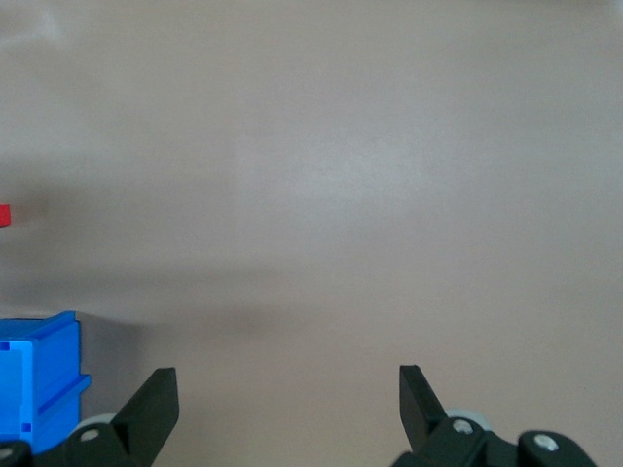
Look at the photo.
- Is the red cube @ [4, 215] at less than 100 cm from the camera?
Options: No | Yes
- Yes
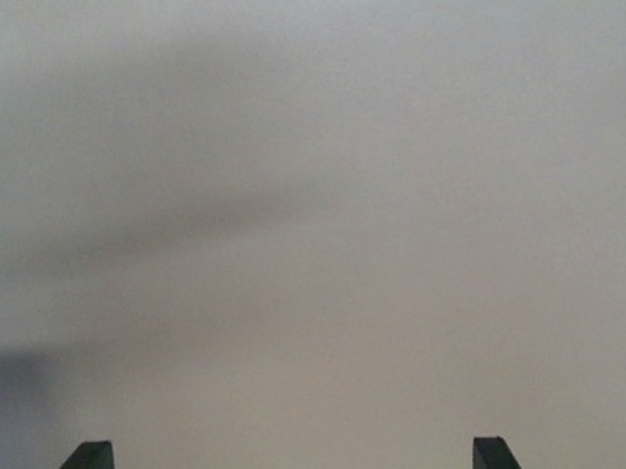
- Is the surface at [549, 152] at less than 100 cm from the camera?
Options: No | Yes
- Yes
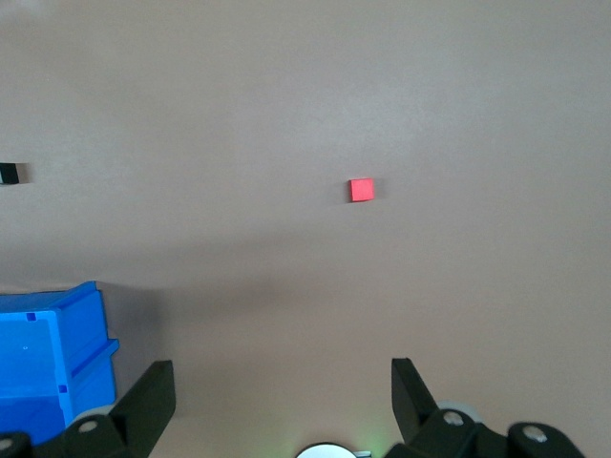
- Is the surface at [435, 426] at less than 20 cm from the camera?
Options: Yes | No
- Yes
